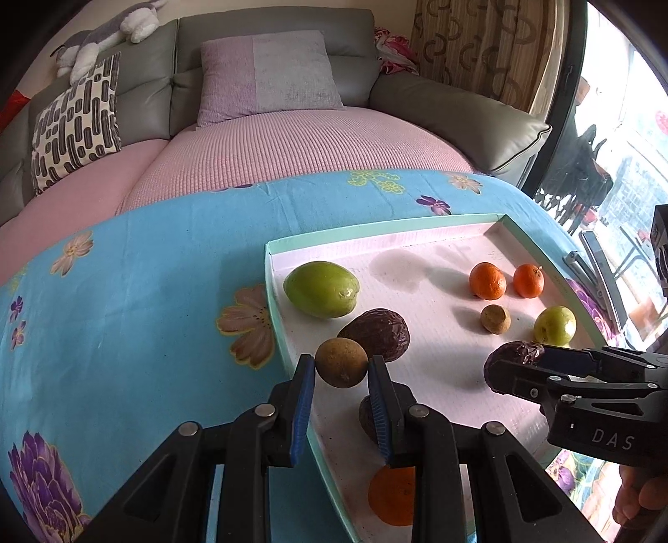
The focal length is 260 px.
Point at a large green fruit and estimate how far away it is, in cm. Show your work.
Position in the image: (323, 289)
Opposite edges: (285, 280), (356, 297)
Size in the image = sqrt((356 - 285)^2 + (297 - 280)^2) = 73 px
True size: about 4.9 cm
Distance = focal length * true size / size in the image = 260 * 4.9 / 73 = 17.5 cm
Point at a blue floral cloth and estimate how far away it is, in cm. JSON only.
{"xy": [135, 328], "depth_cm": 16.0}
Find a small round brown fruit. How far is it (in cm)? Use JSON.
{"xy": [342, 362], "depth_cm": 11.7}
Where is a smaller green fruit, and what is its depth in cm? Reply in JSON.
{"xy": [555, 325], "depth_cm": 15.7}
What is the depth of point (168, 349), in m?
0.155
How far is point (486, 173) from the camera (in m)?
0.472
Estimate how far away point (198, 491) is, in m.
0.045
